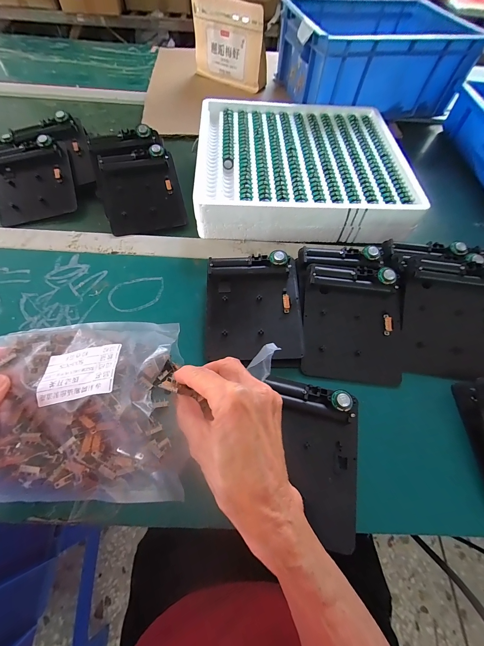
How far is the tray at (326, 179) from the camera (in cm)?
43.3
